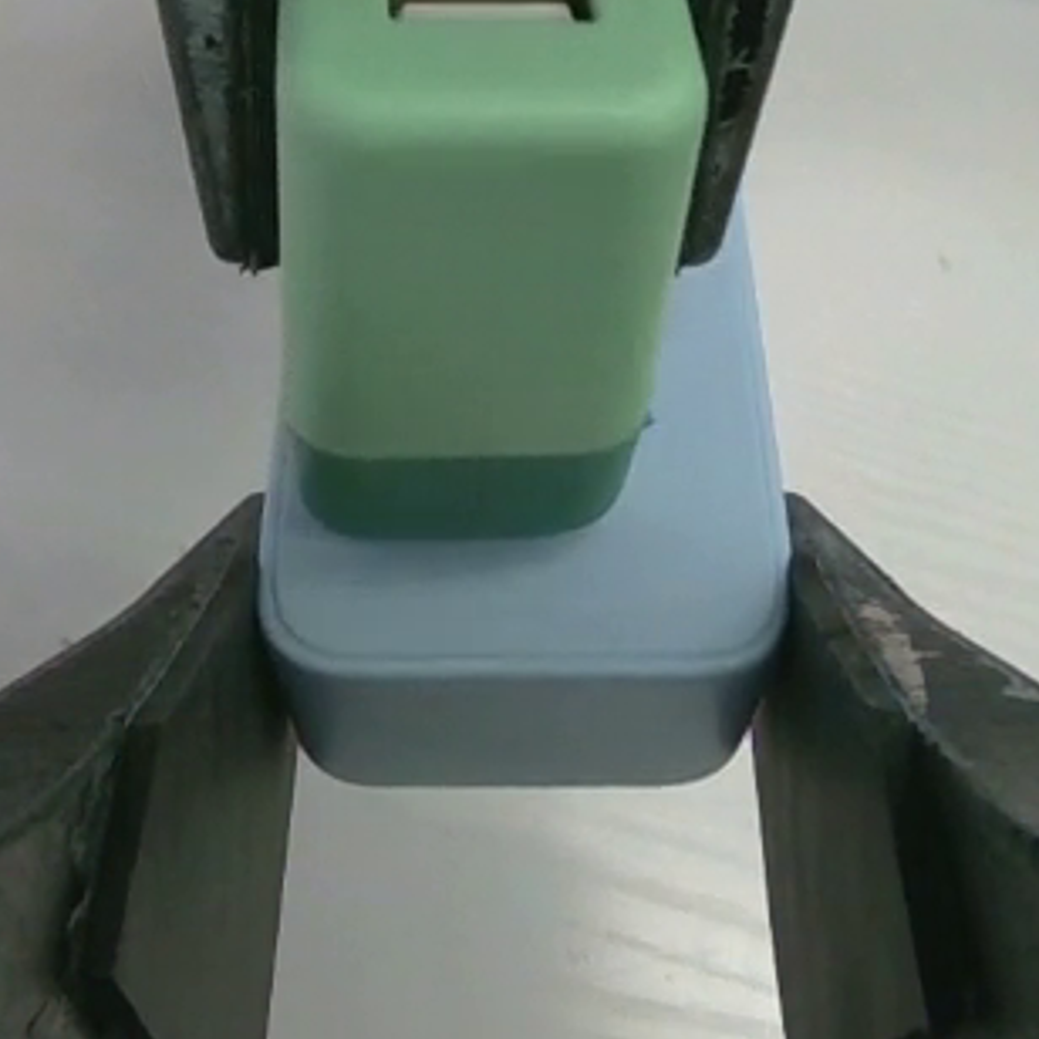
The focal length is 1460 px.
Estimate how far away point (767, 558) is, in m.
0.117
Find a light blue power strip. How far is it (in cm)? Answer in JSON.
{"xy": [490, 659], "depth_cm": 11.2}
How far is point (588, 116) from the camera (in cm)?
8.5
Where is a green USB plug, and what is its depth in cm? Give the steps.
Position in the image: (490, 69)
Edges: (281, 150), (696, 150)
Size in pixels = 696 − 281 = 415 px
Physical size ≈ 2.5 cm
Distance from the camera = focal length × physical size / size in pixels = 1460 × 2.5 / 415 = 8.8 cm
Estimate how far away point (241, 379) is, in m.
0.231
